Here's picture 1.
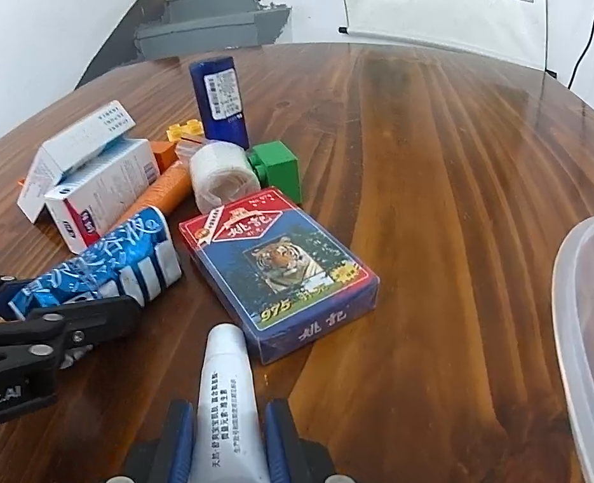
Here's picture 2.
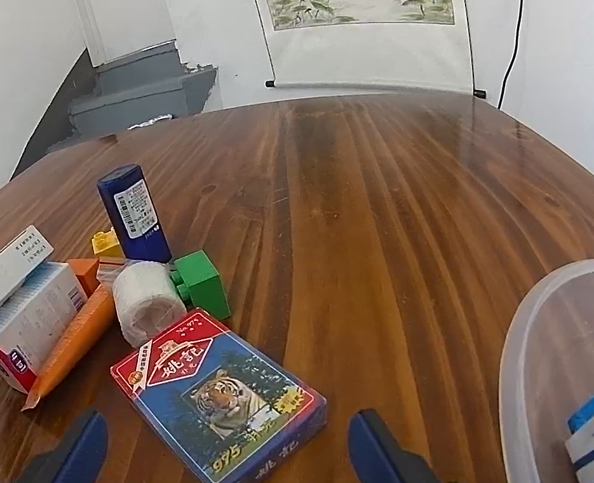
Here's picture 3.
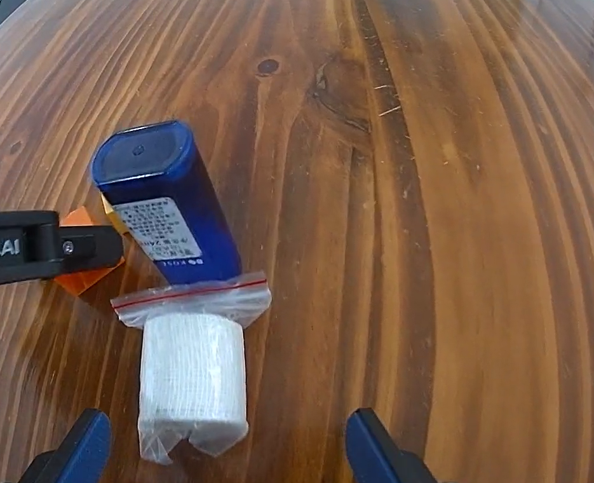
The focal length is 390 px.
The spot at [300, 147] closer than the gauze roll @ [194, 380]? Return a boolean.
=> false
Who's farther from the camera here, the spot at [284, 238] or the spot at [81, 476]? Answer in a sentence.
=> I think the spot at [284, 238].
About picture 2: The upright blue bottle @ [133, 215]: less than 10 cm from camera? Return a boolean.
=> false
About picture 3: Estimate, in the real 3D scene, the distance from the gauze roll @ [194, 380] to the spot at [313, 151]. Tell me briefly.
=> Just about 13.2 cm.
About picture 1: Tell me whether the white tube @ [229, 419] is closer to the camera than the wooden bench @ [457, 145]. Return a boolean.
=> true
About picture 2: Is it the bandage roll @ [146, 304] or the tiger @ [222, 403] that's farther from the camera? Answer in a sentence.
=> That's the bandage roll.
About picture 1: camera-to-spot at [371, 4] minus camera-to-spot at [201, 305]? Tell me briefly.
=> 102.8 cm, approximately.
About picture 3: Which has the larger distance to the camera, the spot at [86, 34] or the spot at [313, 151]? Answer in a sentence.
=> The more distant is the spot at [86, 34].
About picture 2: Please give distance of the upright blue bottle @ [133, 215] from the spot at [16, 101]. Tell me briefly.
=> Best guess: 193.2 cm.
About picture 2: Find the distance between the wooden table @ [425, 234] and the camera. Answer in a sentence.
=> The depth is 28.3 cm.
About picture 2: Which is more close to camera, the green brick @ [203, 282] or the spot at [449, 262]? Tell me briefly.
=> Going with the green brick @ [203, 282].
